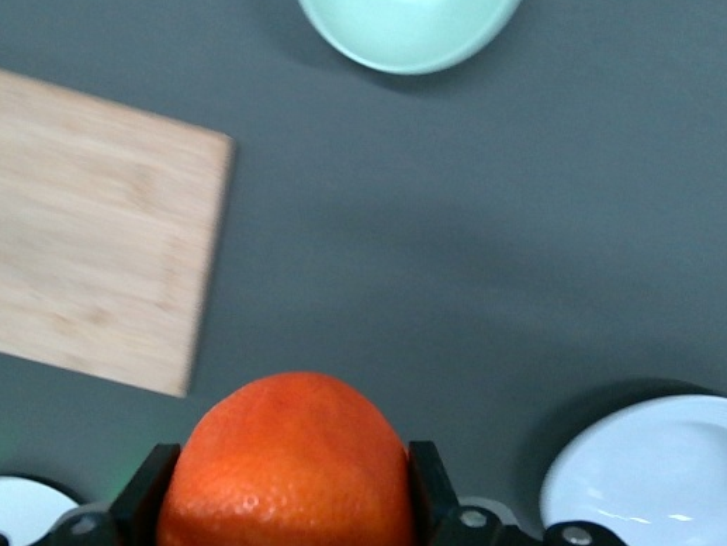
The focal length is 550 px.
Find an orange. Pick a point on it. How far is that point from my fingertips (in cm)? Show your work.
Where the fingertips would meet: pixel (296, 489), depth ≈ 16.4 cm
Orange: pixel (286, 494), depth ≈ 11.7 cm
Ahead = object depth - fingertip depth = 11.7 - 16.4 = -4.7 cm
Right of the fingertips ≈ 0.1 cm
Down from the fingertips ≈ -1.7 cm
Distance = √(ahead² + right² + down²) = √((-4.7)² + 0.1² + (-1.7)²) = 5.0 cm
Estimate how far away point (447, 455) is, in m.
0.52
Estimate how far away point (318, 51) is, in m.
0.38
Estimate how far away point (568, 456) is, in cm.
47.6
